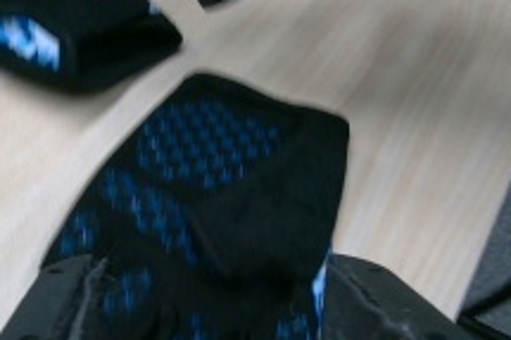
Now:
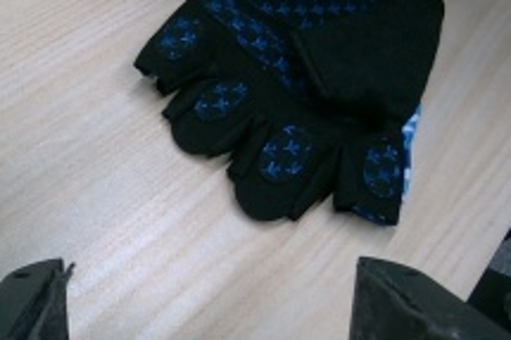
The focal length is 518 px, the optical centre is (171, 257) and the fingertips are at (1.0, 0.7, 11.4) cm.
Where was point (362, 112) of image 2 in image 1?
[269, 278]
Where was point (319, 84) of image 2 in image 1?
[220, 265]
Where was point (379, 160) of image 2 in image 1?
[288, 333]
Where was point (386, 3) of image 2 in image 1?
[286, 140]
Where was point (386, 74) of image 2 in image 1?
[289, 234]
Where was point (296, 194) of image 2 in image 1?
out of view
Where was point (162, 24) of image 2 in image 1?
[61, 224]
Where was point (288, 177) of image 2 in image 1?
out of view
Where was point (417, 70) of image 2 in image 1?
[320, 218]
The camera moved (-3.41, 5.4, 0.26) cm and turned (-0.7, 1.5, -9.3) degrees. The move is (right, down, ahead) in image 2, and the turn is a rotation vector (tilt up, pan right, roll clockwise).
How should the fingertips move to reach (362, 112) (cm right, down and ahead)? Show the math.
In image 1: (269, 278)
Lens distortion: small
Without the rotation = (269, 278) rotated by (0.7, -1.5, 9.3) degrees = (251, 286)
Parallax in y = 286 - 112 = 174 px
Pixels from centre = 286 - 257 = 29 px
Depth = (focal length * move down - pixels from centre * move ahead) / parallax = (518 * 5.4 - 29 * 0.26) / 174 = (2797.2 - 7.54) / 174 = 2789.66 / 174 = 16.0 cm
Right of the camera = (x - centre x) * depth / focal length = (362 - 171) * 16.0 / 518 = 5.9 cm
Down from the camera = (y - centre y) * depth / focal length = (112 - 257) * 16.0 / 518 = -4.5 cm
From the fingertips = (right, down, depth) - fingertips = (5.9, -4.5, 16.0) - (1.0, 0.7, 11.4) = (4.9, -5.2, 4.6) cm
Would the fingertips close on that exact spot? no
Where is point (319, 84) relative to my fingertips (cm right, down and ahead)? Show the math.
In image 1: (220, 265)
Lens distortion: small
Without the rotation = (220, 265) rotated by (0.7, -1.5, 9.3) degrees = (205, 265)
Parallax in y = 265 - 84 = 181 px
Pixels from centre = 265 - 257 = 8 px
Depth = (focal length * move down - pixels from centre * move ahead) / parallax = (518 * 5.4 - 8 * 0.26) / 181 = (2797.2 - 2.08) / 181 = 2795.12 / 181 = 15.4 cm
Right of the camera = (x - centre x) * depth / focal length = (319 - 171) * 15.4 / 518 = 4.4 cm
Down from the camera = (y - centre y) * depth / focal length = (84 - 257) * 15.4 / 518 = -5.1 cm
From the fingertips = (right, down, depth) - fingertips = (4.4, -5.1, 15.4) - (1.0, 0.7, 11.4) = (3.4, -5.8, 4.0) cm
Would the fingertips close on that exact spot? no
